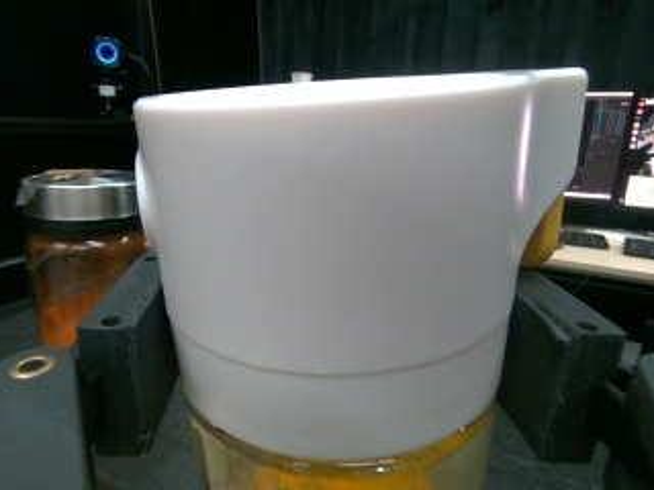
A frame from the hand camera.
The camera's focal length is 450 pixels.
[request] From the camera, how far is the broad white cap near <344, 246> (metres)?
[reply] 0.054 metres
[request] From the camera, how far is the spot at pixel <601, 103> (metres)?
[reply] 1.513 metres
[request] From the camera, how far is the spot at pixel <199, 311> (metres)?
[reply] 0.064 metres
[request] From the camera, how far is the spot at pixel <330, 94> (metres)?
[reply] 0.048 metres
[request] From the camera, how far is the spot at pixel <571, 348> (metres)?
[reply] 0.070 metres
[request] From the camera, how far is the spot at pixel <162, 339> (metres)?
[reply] 0.079 metres
